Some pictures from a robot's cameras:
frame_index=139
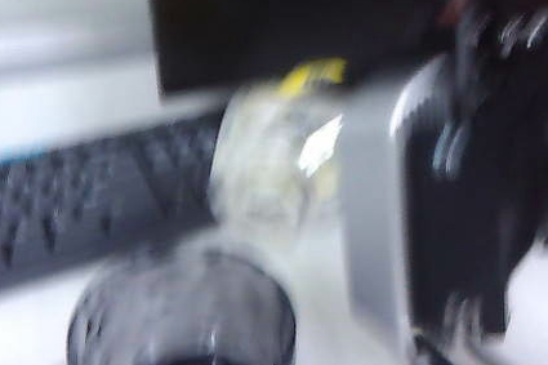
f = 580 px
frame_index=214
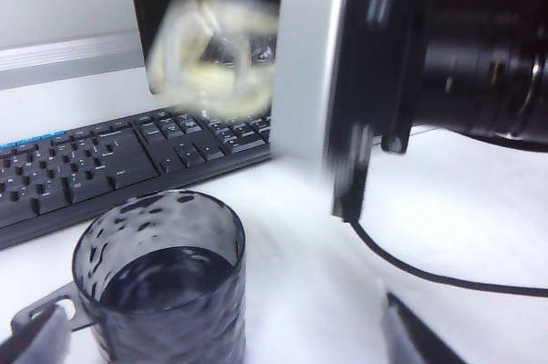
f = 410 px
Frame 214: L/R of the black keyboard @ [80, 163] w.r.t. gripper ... left
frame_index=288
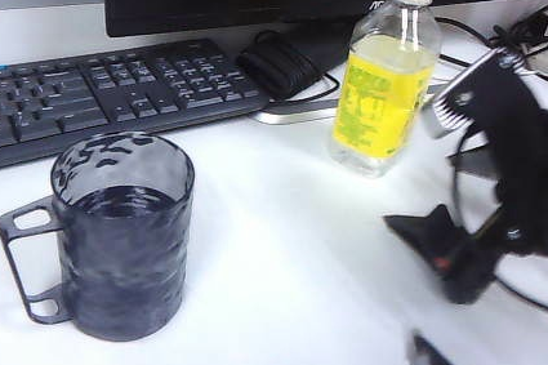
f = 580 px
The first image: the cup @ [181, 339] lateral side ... left
